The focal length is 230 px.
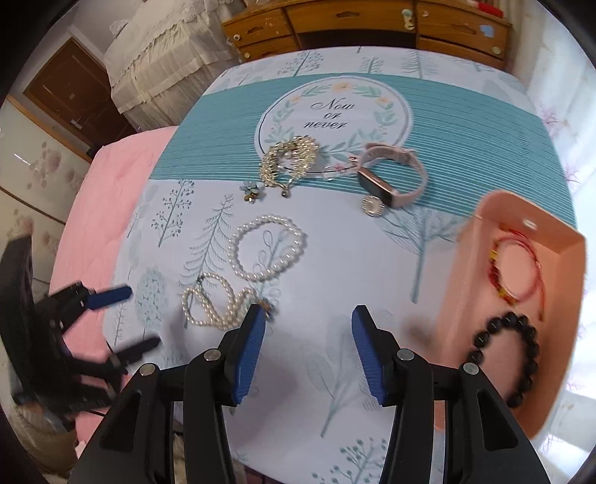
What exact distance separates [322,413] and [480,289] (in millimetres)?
169

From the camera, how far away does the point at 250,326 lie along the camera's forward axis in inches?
3.80

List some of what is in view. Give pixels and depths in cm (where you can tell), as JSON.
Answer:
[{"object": "black bead bracelet", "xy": [506, 361]}, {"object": "peach open-topped box", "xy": [452, 298], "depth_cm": 13.8}, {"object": "red cord bracelet", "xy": [515, 269]}]

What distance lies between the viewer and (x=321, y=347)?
179 mm

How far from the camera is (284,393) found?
17.6cm

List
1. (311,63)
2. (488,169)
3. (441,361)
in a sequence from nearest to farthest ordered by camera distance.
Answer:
(441,361) < (488,169) < (311,63)

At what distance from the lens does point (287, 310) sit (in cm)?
19.7

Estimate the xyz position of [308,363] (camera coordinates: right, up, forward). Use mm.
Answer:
(0, -90, 178)

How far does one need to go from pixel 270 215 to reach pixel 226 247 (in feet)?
0.198

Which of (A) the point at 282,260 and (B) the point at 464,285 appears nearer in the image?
(B) the point at 464,285

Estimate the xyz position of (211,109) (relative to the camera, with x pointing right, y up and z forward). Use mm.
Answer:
(-188, 287, 349)

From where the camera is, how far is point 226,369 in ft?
0.233

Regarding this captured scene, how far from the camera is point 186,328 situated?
22.4 centimetres

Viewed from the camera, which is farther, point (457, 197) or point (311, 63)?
point (311, 63)

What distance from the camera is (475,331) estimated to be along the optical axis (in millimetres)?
140

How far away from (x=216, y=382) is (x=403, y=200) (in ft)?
0.608

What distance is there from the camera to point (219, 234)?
0.244 meters

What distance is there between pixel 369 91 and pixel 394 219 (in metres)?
0.204
